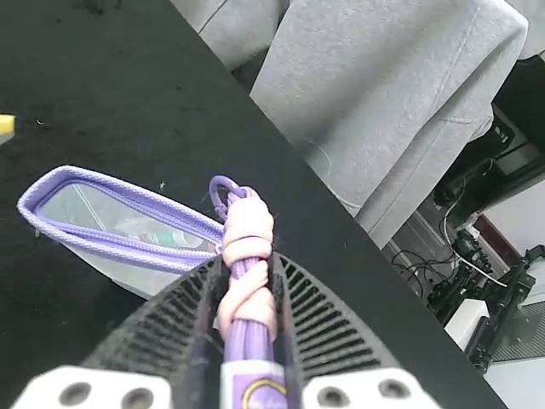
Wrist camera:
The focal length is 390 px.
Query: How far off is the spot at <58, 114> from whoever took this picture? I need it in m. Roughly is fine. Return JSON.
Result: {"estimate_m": 0.42}
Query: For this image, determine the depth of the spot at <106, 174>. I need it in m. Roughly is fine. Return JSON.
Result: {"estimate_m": 0.41}
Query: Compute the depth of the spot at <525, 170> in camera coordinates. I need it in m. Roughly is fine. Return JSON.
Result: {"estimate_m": 1.55}
